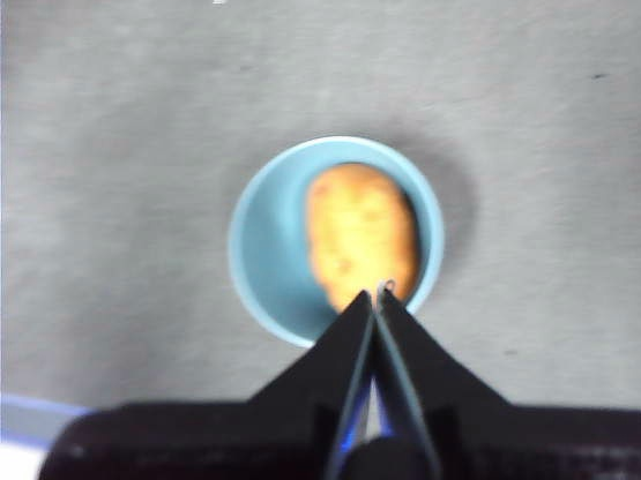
Where along the depth axis is the potato, counting from the camera (centimeters)? Just the number.

28.7

Does the potato measure less than 3.6 cm from side to side?

No.

So how far away from us is the blue bowl in this picture (centimeters)? Just the number.

32.3

how far away is the potato at pixel (360, 231) from the blue bowl at pixel (263, 244)
Report lengths in centimeters. Just the number.

7.2

